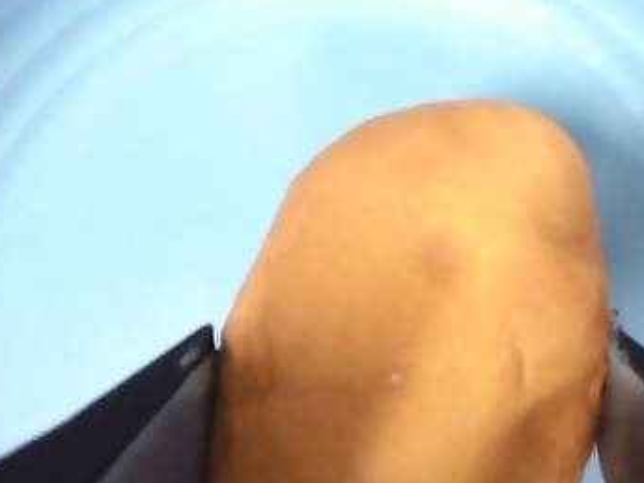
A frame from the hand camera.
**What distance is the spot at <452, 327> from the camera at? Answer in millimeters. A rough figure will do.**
approx. 103 mm

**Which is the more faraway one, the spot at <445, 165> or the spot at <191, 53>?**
the spot at <191, 53>

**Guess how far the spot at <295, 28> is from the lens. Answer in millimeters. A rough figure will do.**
approx. 184 mm

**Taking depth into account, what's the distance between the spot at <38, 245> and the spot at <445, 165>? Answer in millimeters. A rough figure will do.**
approx. 109 mm

